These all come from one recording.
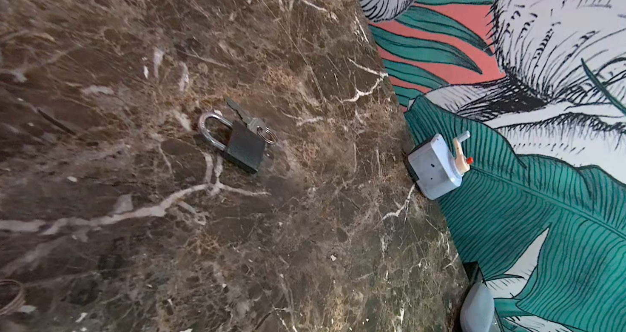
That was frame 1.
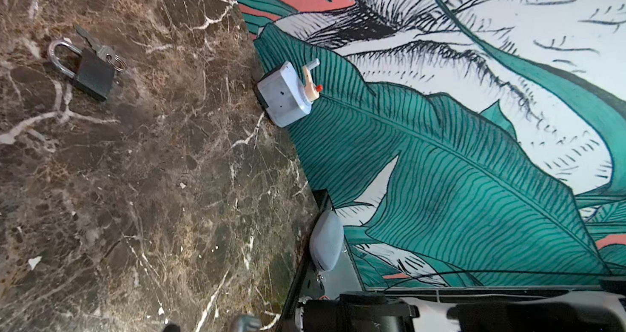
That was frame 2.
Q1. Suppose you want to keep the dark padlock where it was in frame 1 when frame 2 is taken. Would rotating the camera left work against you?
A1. no

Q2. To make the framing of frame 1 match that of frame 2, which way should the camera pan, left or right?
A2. right

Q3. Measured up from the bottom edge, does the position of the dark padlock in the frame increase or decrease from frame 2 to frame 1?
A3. decrease

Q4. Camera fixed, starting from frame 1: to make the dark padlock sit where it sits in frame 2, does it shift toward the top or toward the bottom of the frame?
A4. toward the top

